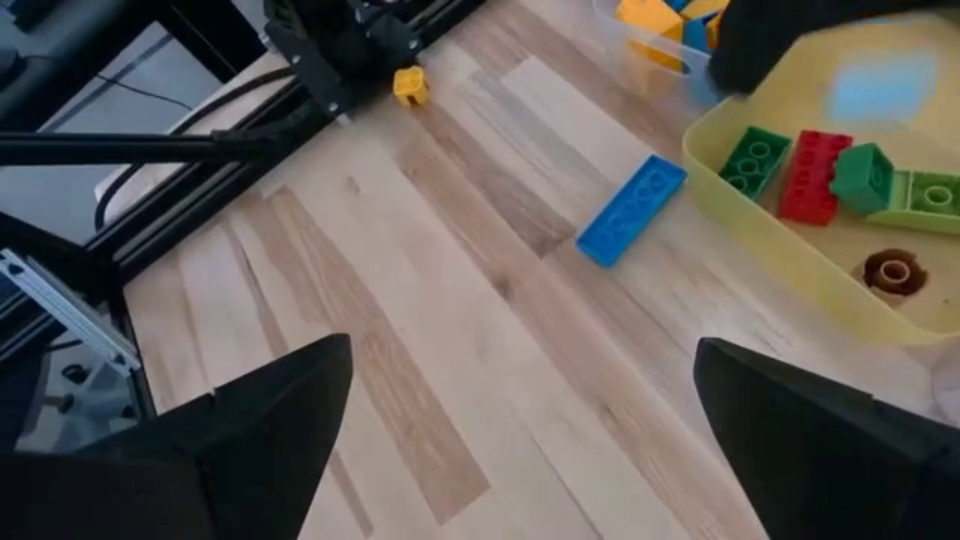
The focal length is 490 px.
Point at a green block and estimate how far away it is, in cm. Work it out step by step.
Position in the image: (749, 156)
Edge pixels: (735, 148), (774, 171)
Span in the image = √((774 − 735)² + (171 − 148)²) = 45 px
Physical span ≈ 3.2 cm
Depth = focal length × physical span ÷ span in the image = 490 × 3.2 ÷ 45 = 34.8 cm
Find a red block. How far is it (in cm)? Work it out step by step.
Position in the image: (810, 173)
Edge pixels: (804, 222), (824, 133)
Span in the image = √((824 − 804)² + (222 − 133)²) = 91 px
Physical span ≈ 6.7 cm
Depth = focal length × physical span ÷ span in the image = 490 × 6.7 ÷ 91 = 36.1 cm
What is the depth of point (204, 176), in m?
0.54
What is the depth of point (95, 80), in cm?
70.4
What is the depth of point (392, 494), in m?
0.36
